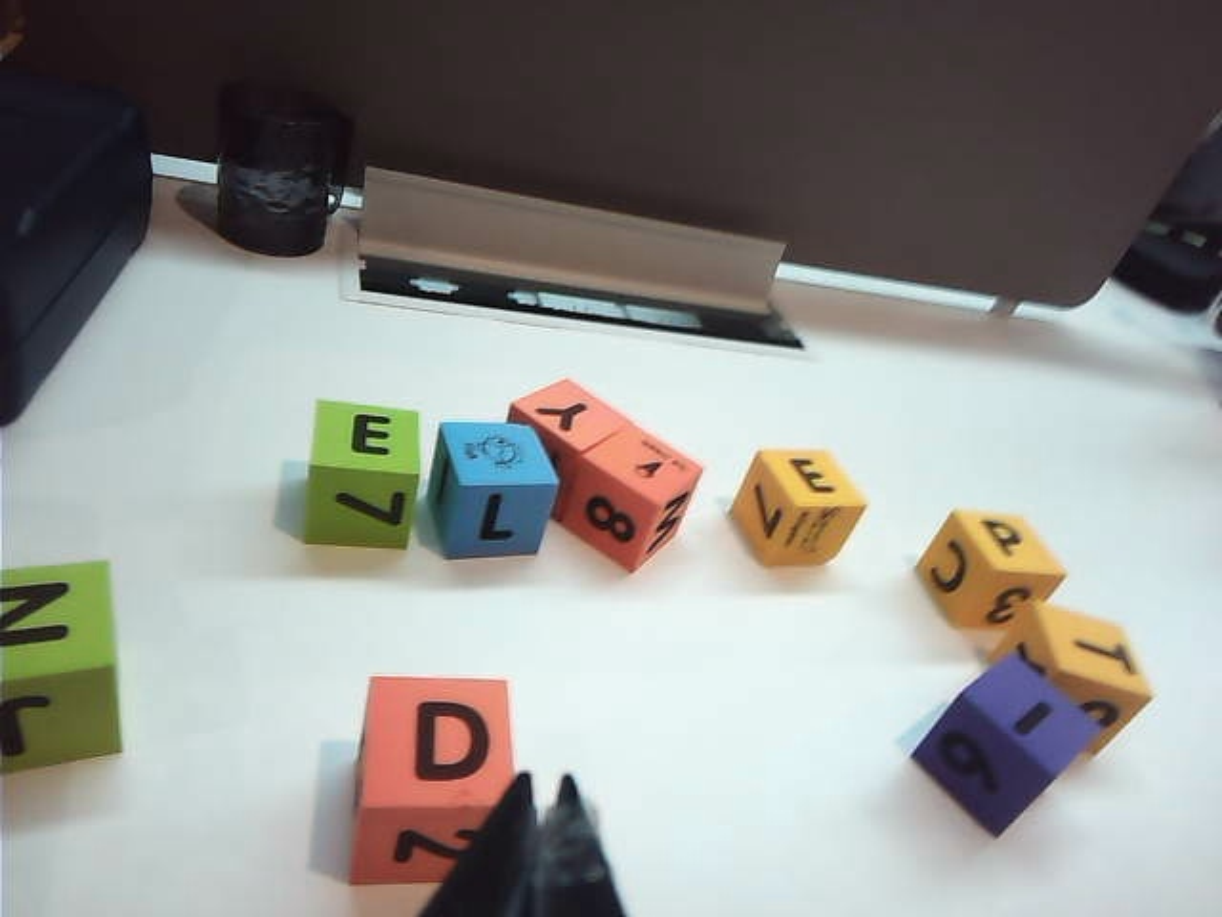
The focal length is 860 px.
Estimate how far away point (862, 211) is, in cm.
82.3
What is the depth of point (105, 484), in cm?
41.5
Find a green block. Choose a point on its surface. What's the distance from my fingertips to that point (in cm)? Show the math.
Where the fingertips would meet: at (542, 808), depth ≈ 9.5 cm
Green block: at (52, 660), depth ≈ 28.3 cm
Ahead = object depth - fingertip depth = 28.3 - 9.5 = 18.8 cm
Right of the fingertips ≈ -17.8 cm
Down from the fingertips ≈ 2.7 cm
Distance = √(ahead² + right² + down²) = √(18.8² + (-17.8)² + 2.7²) = 26.0 cm
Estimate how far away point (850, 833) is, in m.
0.376
